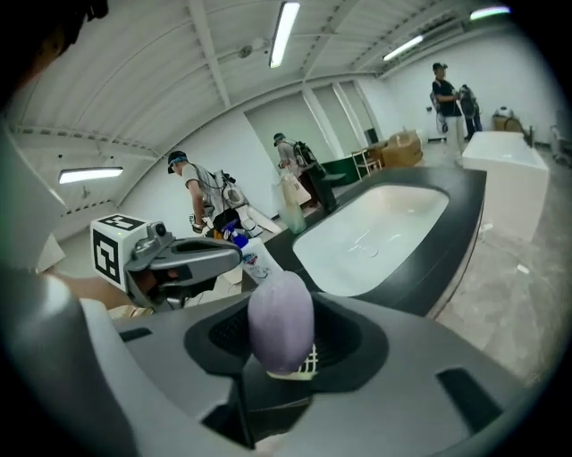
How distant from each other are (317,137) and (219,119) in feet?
7.362

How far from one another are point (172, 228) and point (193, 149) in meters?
1.929

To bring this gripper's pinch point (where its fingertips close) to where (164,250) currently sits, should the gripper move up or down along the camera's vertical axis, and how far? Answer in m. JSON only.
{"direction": "up", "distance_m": 0.022}

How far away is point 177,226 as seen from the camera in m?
2.717

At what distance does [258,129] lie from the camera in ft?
8.337

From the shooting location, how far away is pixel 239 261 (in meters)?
0.157

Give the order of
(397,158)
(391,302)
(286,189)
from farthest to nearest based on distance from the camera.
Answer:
(397,158) → (286,189) → (391,302)

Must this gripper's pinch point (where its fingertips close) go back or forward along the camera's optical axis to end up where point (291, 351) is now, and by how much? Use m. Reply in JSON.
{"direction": "back", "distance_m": 0.045}

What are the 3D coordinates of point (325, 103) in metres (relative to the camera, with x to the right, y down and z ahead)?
(0.974, -3.080, 2.611)

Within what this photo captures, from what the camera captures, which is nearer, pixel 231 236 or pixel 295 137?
pixel 231 236

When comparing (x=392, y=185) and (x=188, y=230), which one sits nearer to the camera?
(x=392, y=185)

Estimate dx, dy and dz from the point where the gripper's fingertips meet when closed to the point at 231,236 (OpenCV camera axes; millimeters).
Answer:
(-109, -31, 162)

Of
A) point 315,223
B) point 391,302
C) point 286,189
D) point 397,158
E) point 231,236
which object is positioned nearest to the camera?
point 391,302

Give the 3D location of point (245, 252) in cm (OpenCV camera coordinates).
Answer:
(-8.2, 5.2, 25.7)

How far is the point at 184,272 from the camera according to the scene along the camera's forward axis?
122 millimetres

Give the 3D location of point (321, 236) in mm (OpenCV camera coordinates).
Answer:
(110, 36, 423)

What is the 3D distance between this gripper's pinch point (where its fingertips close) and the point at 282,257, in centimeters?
26.7

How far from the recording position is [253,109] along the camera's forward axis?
2.383m

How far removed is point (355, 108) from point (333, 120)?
897 millimetres

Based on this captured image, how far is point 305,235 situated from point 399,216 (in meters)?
0.316

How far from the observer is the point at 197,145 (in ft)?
7.568

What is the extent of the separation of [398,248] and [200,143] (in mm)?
3435

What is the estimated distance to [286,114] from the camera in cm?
256.0

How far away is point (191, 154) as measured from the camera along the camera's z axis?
7.657 feet

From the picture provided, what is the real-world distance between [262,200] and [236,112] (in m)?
2.015

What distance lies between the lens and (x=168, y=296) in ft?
0.425
